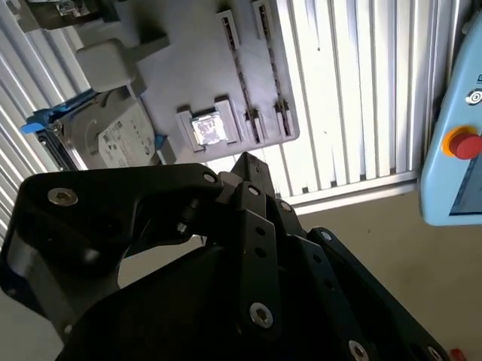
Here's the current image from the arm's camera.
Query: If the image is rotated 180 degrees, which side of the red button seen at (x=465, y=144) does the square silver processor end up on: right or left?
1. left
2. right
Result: 2
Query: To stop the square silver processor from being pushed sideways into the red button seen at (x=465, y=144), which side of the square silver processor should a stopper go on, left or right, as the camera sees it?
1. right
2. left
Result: 1
